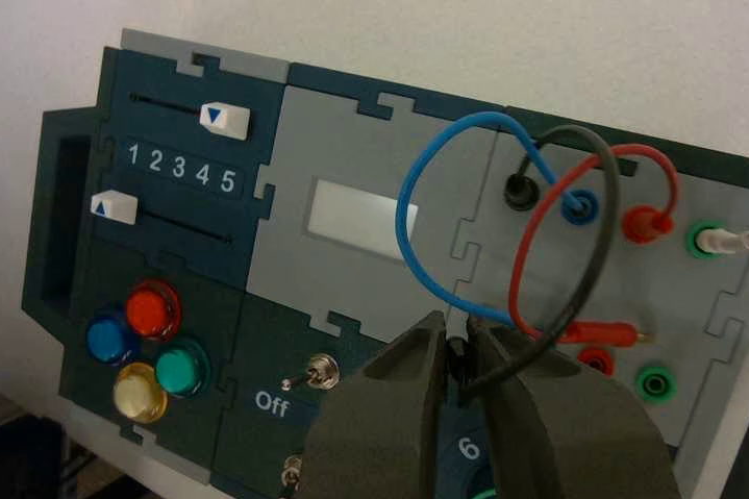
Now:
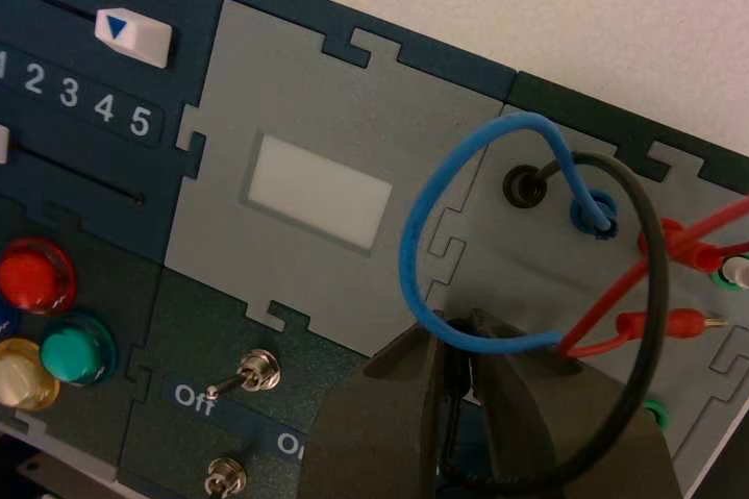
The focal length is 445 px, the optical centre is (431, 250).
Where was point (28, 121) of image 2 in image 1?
[150, 191]
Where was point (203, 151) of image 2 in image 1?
[273, 198]
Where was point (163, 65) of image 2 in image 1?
[244, 137]
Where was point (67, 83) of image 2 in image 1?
[177, 161]
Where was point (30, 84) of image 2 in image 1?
[153, 165]
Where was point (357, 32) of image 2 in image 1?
[382, 95]
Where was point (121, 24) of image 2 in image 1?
[217, 112]
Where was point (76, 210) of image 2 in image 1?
[181, 255]
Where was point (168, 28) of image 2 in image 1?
[247, 111]
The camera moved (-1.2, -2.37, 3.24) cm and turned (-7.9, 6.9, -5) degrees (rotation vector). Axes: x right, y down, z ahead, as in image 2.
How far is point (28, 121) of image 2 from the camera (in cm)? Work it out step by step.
In image 1: (150, 191)
Lens distortion: small
Without the rotation = (150, 191) rotated by (7.9, -6.9, 5) degrees = (67, 88)
Parallax in x = 67 − 28 = 39 px
Pixels from centre = 67 − 431 = -364 px
Depth = (focal length × move right − pixels from centre × move ahead) ÷ parallax = (445 × (-1.2) − (-364) × 3.24) ÷ 39 = (-534 − (-1179.36)) ÷ 39 = 645.36 ÷ 39 = 16.5 cm
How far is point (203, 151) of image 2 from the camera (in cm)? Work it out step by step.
In image 1: (273, 198)
Lens distortion: small
Without the rotation = (273, 198) rotated by (7.9, -6.9, 5) degrees = (212, 112)
Parallax in y = 112 − 151 = -39 px
Pixels from centre = 112 − 250 = -138 px
Depth = (focal length × move down − pixels from centre × move ahead) ÷ parallax = (445 × (-2.37) − (-138) × 3.24) ÷ (-39) = (-1054.65 − (-447.12)) ÷ (-39) = -607.53 ÷ (-39) = 15.6 cm
